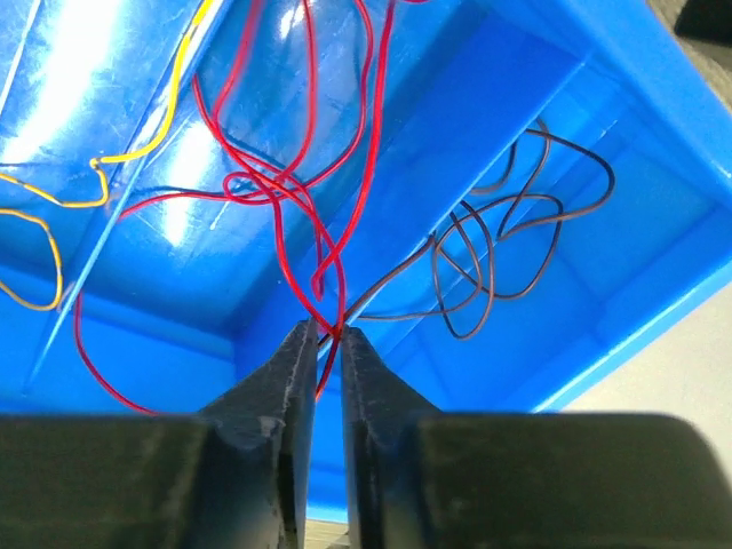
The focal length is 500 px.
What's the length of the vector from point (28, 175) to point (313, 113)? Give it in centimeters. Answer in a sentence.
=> That's roughly 10.5 cm.
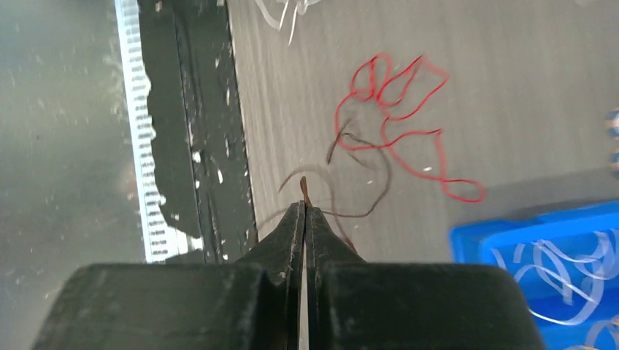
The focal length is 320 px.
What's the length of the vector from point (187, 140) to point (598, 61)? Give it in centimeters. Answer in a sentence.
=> That's roughly 44.4 cm.
